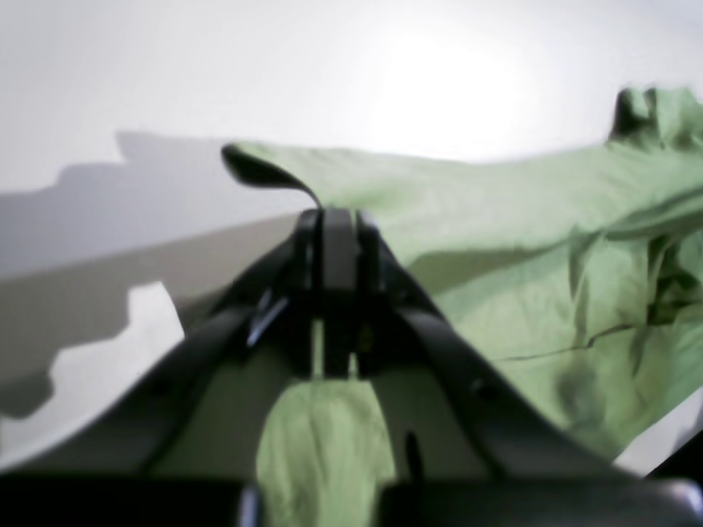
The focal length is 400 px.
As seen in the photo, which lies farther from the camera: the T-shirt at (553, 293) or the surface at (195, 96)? T-shirt at (553, 293)
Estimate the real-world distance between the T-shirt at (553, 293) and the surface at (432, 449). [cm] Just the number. 31.3
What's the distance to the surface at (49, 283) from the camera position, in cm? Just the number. 17.5
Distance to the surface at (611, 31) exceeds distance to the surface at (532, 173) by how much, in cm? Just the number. 9.3
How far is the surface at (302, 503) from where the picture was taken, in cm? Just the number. 21.8
